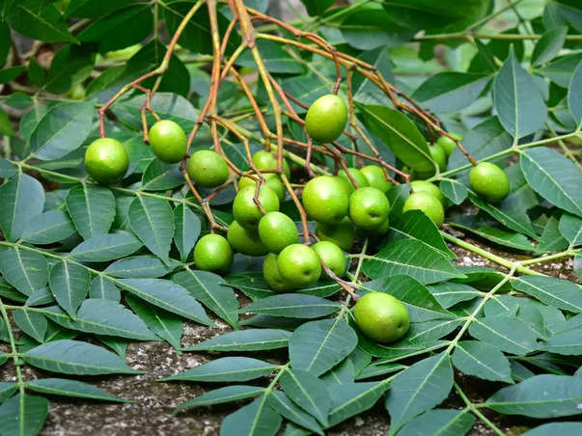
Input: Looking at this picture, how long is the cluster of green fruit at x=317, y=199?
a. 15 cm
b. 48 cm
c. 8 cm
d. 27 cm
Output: a.
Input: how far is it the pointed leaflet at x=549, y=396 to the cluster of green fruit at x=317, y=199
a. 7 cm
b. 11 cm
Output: b.
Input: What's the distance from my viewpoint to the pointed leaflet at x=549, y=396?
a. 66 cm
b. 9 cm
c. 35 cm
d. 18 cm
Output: c.
